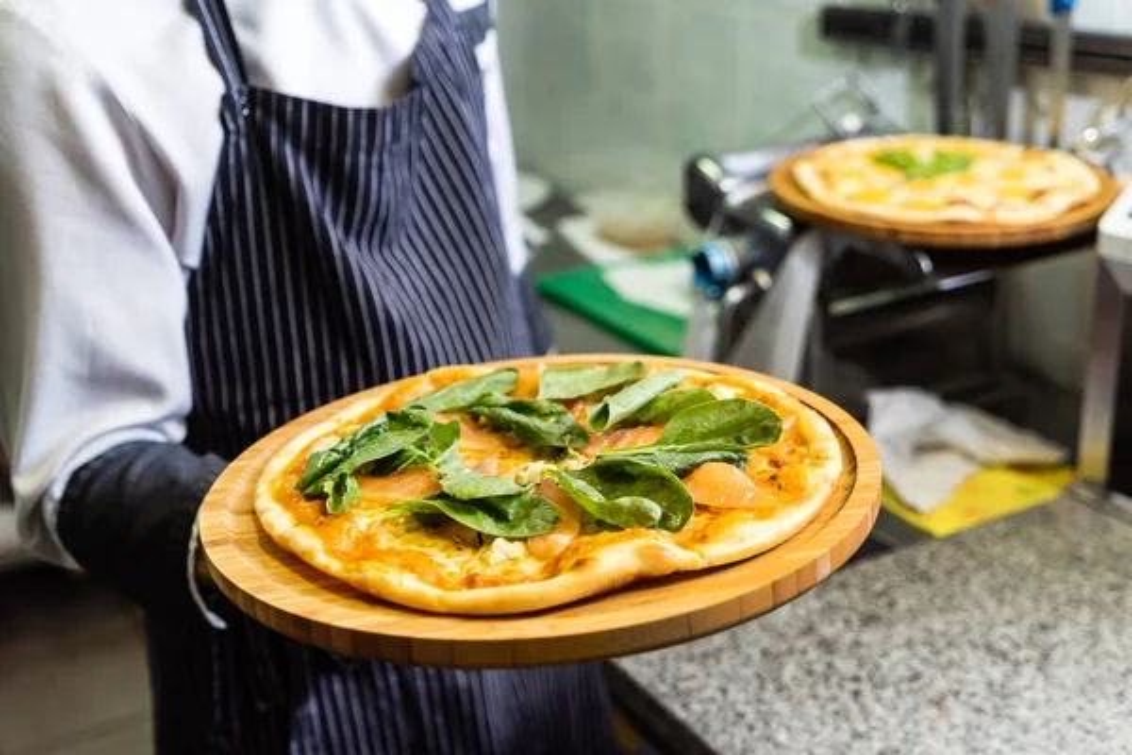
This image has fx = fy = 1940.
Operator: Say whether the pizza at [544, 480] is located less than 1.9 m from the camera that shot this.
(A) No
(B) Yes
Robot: B
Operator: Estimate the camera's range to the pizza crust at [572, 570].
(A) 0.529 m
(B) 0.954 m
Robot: B
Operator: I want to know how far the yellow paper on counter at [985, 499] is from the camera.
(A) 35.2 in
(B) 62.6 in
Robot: B
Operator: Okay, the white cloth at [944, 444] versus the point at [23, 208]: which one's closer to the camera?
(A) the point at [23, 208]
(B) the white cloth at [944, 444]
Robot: A
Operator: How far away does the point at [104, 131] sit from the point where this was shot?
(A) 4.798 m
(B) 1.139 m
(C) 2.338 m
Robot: B
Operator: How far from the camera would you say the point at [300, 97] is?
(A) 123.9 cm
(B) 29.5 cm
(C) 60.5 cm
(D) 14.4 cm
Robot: A
